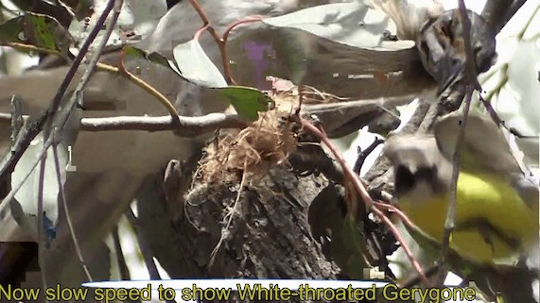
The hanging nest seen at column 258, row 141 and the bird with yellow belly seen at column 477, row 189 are 9 centimetres apart.
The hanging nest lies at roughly 43 centimetres from the camera.
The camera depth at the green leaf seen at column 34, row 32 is 38 centimetres.
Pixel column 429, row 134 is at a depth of 41 centimetres.
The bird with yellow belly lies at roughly 39 centimetres from the camera.
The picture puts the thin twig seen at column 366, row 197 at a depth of 42 centimetres.
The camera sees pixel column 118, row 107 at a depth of 41 centimetres.
